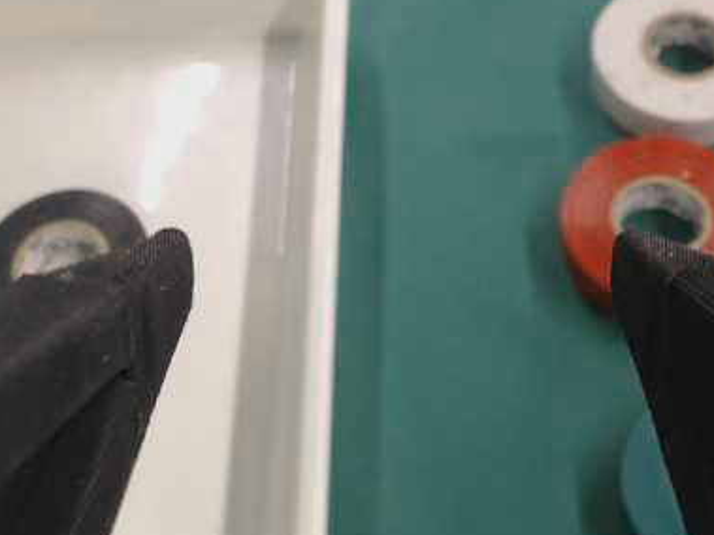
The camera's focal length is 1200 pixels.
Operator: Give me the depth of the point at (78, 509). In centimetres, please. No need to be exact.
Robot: 13 centimetres.
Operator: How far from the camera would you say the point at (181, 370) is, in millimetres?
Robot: 449 millimetres.
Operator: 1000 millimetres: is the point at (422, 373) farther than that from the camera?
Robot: Nope.
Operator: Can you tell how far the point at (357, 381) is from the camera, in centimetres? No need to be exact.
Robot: 44 centimetres.
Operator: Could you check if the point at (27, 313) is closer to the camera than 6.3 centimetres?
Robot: Nope.
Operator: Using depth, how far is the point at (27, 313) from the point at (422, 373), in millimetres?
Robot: 324 millimetres.
